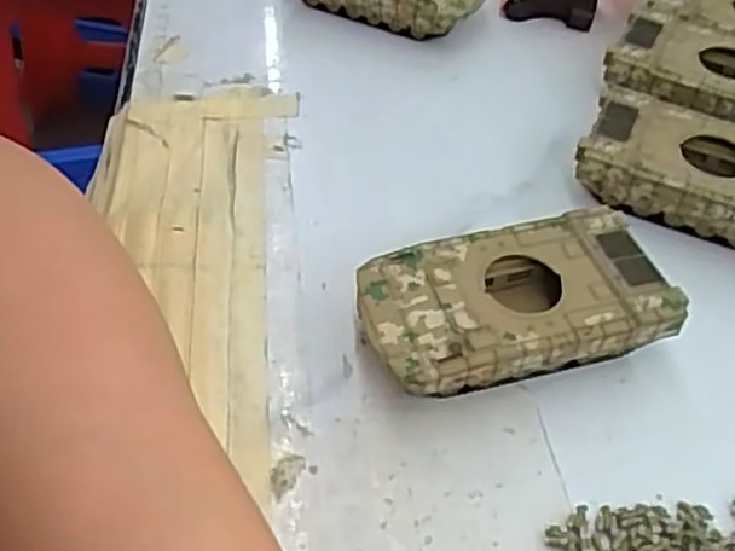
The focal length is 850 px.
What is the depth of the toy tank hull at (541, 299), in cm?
27.9
